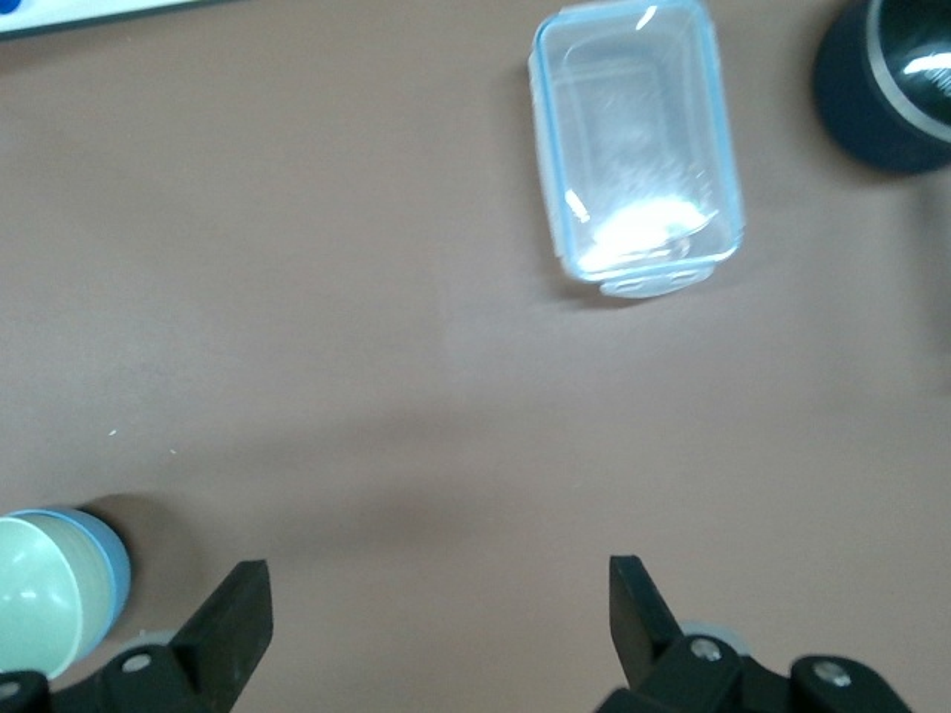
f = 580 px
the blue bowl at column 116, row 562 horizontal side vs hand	Left
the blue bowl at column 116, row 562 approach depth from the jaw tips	0.297 meters
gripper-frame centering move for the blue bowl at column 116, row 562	0.288 meters to the left; 0.144 meters down
